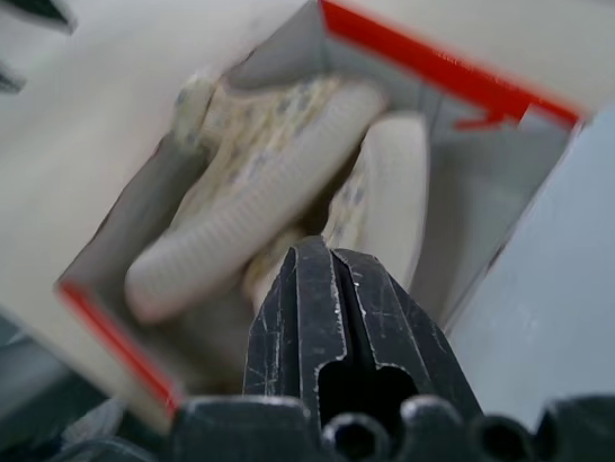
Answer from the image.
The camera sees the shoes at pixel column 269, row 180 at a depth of 21 centimetres.
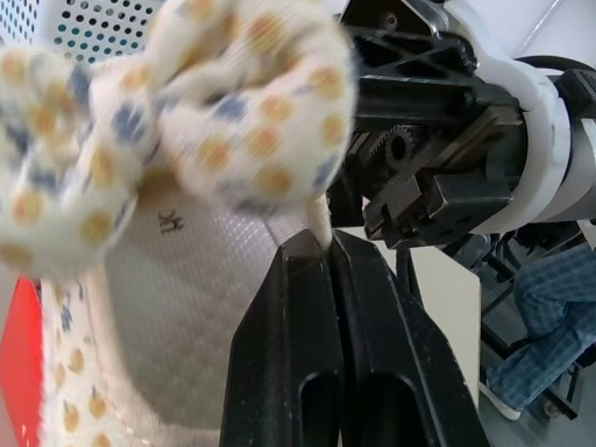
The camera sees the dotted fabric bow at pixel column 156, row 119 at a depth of 6 centimetres.
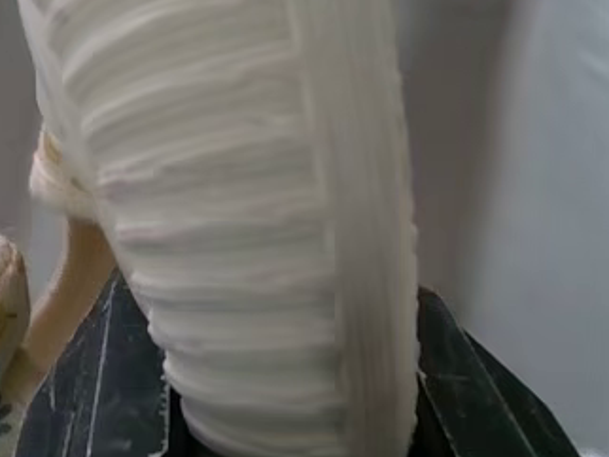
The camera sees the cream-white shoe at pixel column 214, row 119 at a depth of 6 centimetres.
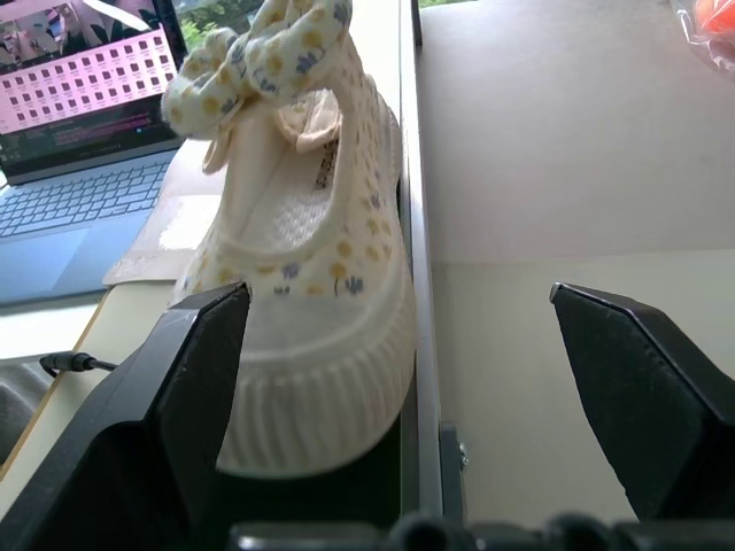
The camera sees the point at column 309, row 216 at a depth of 14 centimetres.
